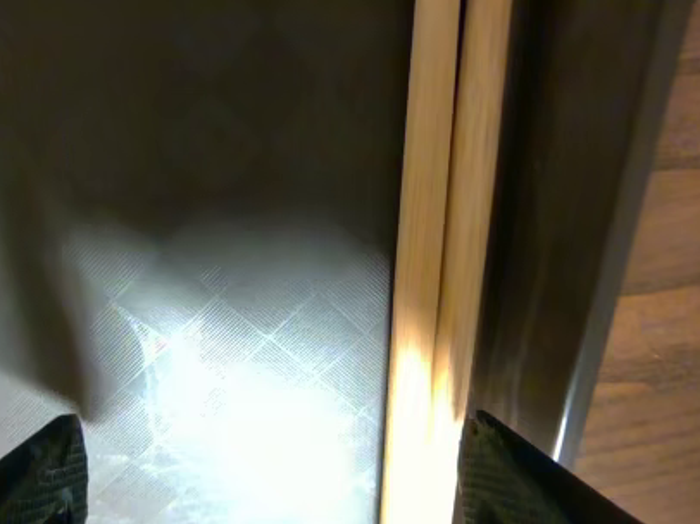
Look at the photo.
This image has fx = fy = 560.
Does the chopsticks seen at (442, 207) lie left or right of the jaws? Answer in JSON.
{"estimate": "right"}
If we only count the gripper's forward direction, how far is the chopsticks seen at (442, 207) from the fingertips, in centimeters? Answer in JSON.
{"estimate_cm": 1.6}
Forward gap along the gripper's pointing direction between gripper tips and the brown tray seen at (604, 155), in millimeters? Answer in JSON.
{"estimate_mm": 14}
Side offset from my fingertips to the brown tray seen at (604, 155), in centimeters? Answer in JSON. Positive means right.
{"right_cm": 5.1}
